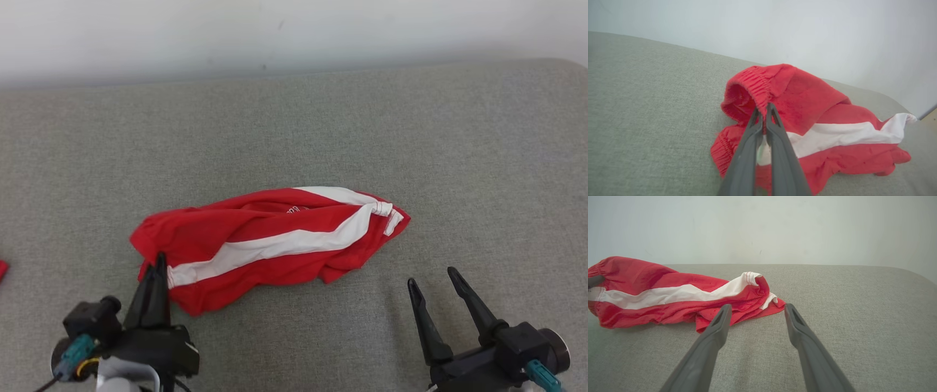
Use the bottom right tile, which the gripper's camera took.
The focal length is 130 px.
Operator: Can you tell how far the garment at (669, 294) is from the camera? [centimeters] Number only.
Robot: 21.0
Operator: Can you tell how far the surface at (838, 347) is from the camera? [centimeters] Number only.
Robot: 17.2
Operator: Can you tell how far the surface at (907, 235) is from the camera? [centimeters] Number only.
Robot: 44.3
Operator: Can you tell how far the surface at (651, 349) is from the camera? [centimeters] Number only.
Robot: 18.7
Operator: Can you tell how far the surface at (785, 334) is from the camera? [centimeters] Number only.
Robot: 19.1
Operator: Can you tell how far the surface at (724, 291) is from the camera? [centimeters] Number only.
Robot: 20.1
